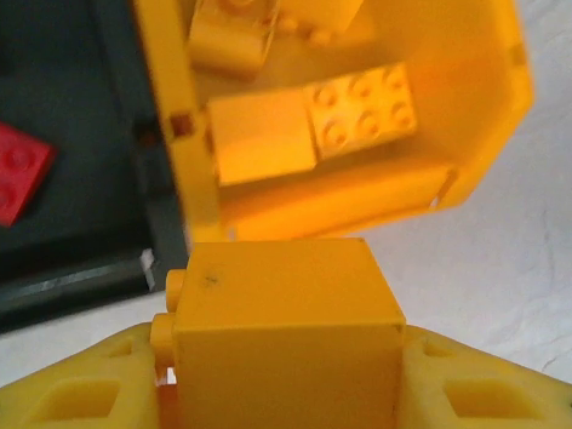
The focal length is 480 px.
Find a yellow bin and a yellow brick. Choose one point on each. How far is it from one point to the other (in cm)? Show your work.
Yellow bin: at (436, 13), depth ≈ 18.4 cm
Yellow brick: at (359, 110), depth ≈ 20.4 cm
Gap across the image ≈ 4.4 cm
Depth gap = 20.4 − 18.4 = 2.0 cm
Distance = √(gap across the image² + depth gap²) = √(4.4² + 2.0²) = 4.8 cm
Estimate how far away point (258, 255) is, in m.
0.095
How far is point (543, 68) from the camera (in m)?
0.254
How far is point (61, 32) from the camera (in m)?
0.192
